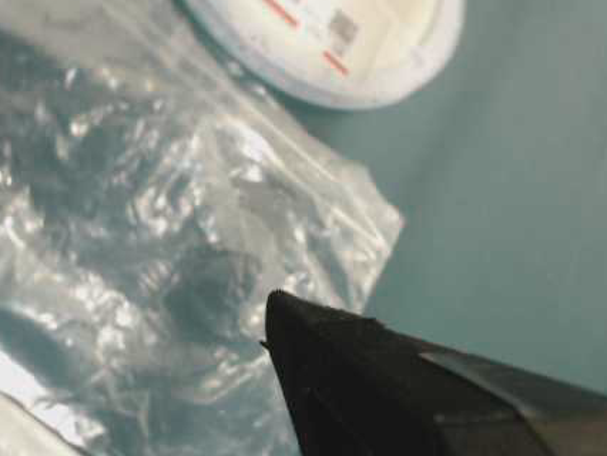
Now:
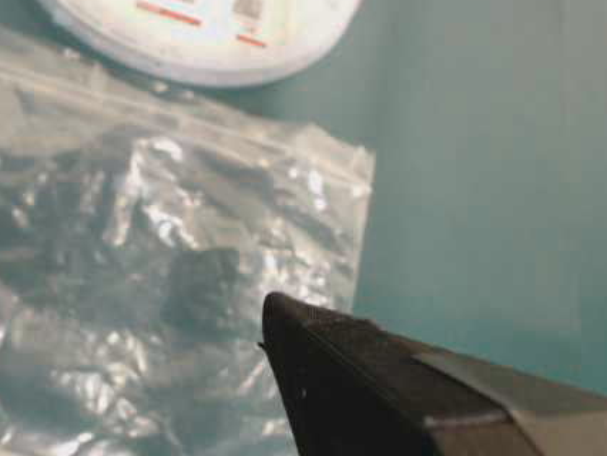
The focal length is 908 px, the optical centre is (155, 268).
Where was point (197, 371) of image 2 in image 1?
[185, 366]
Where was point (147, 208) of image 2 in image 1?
[187, 186]
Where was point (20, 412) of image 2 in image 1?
[9, 347]
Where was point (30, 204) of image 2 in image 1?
[76, 137]
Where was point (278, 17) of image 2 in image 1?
[367, 50]
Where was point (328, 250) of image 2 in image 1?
[338, 292]
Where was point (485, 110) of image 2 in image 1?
[508, 216]
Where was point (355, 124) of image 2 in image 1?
[397, 183]
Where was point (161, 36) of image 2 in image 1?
[258, 21]
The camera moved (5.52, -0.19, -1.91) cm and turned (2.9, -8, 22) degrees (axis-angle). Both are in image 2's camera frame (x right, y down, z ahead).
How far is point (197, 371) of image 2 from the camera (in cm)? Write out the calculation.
Match in image 1: (185, 366)
Lens distortion: small
Corrected for the turn = (185, 366) rotated by (-2.9, 8, -22) degrees = (355, 371)
Disparity in x = 355 - 197 = 158 px
Pixels from centre = 355 - 155 = 200 px
Depth = (focal length * move right - pixels from centre * move ahead) / disparity = (908 * 5.52 - 200 * (-1.91)) / 158 = (5012.16 - (-382)) / 158 = 5394.16 / 158 = 34.1 cm
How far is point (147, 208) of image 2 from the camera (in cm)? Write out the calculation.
Match in image 1: (187, 186)
Lens distortion: small
Corrected for the turn = (187, 186) rotated by (-2.9, 8, -22) degrees = (287, 200)
Disparity in x = 287 - 147 = 140 px
Pixels from centre = 287 - 155 = 132 px
Depth = (focal length * move right - pixels from centre * move ahead) / disparity = (908 * 5.52 - 132 * (-1.91)) / 140 = (5012.16 - (-252.12)) / 140 = 5264.28 / 140 = 37.6 cm
